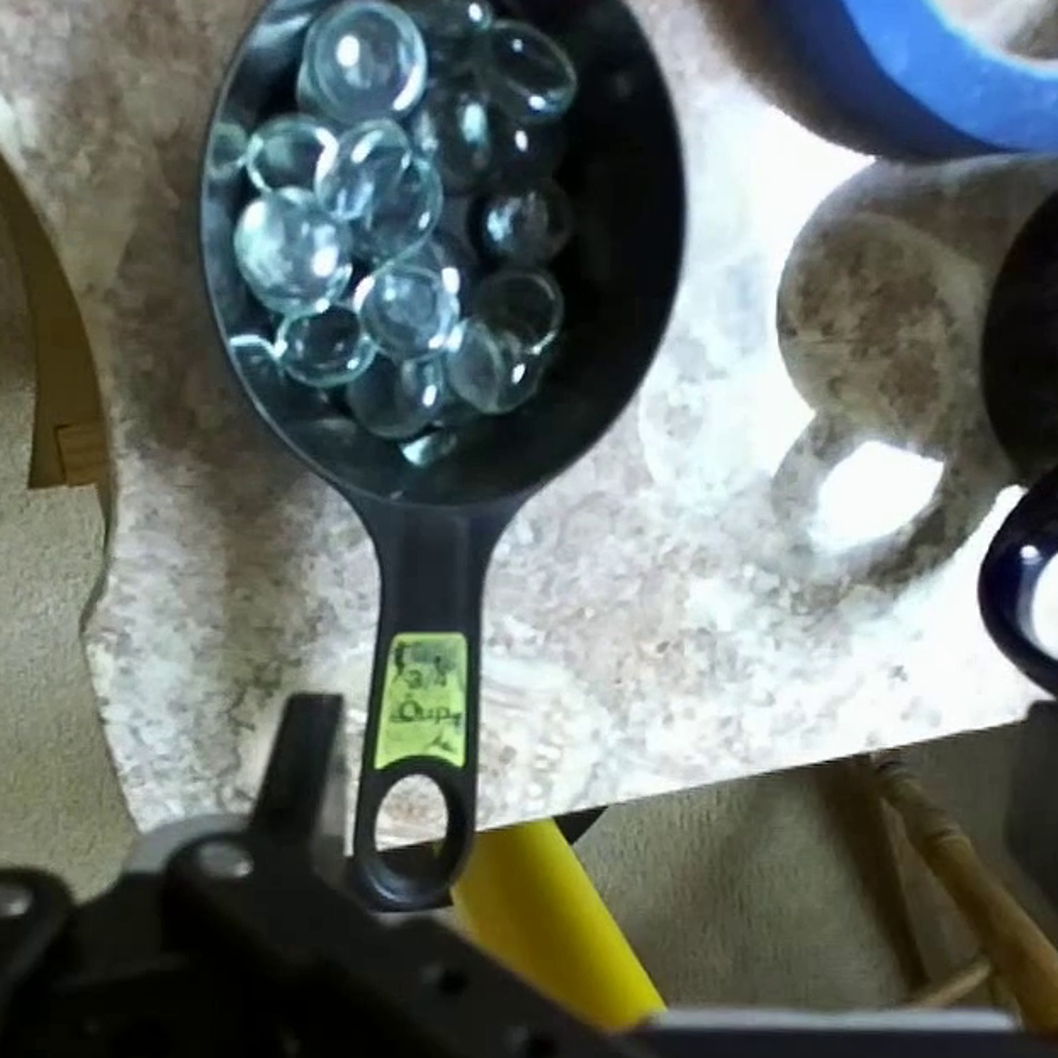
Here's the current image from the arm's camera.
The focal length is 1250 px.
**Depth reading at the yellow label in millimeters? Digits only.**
226

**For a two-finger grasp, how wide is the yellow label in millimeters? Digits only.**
16

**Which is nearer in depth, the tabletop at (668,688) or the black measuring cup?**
black measuring cup

